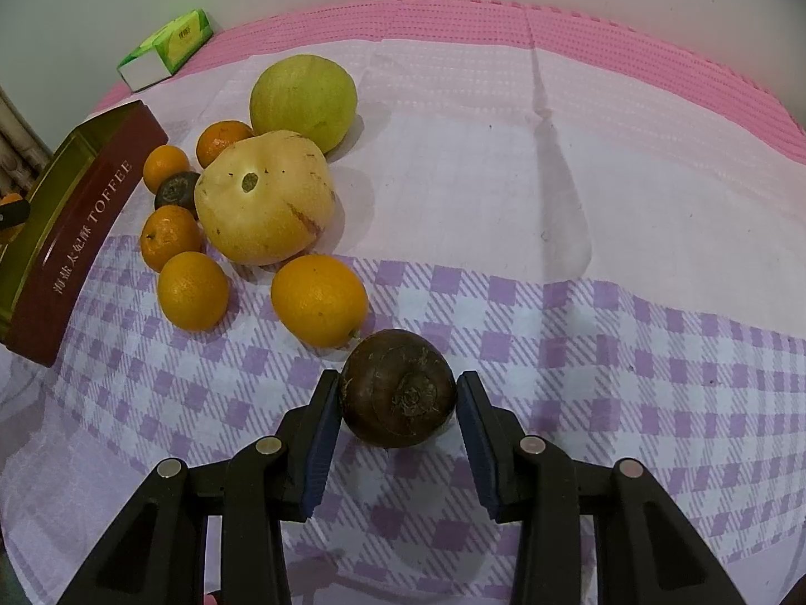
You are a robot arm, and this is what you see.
| the dark brown round fruit at 399,387 to the small dark fruit at 177,188 dist | 18.0 cm. |
| d(the pale yellow melon-like fruit at 264,195, the green pomelo at 303,101) | 6.6 cm. |
| the green pomelo at 303,101 depth estimate | 15.5 cm. |
